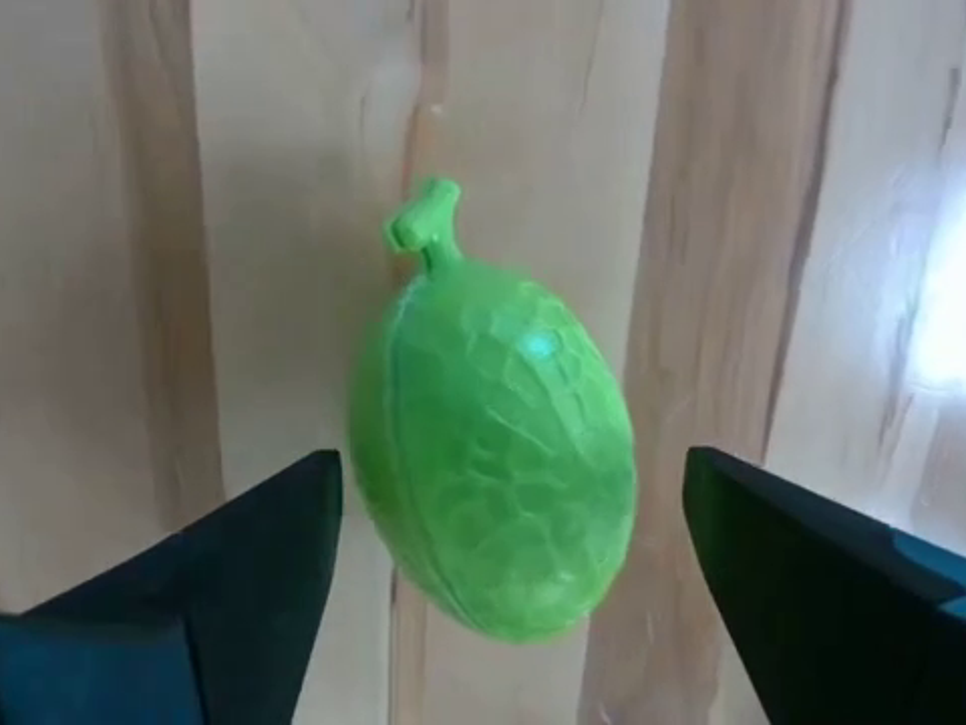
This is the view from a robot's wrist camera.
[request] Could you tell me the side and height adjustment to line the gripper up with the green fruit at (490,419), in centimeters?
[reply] left by 0.5 cm, up by 1.5 cm
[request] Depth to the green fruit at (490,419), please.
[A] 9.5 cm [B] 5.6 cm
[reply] [A] 9.5 cm
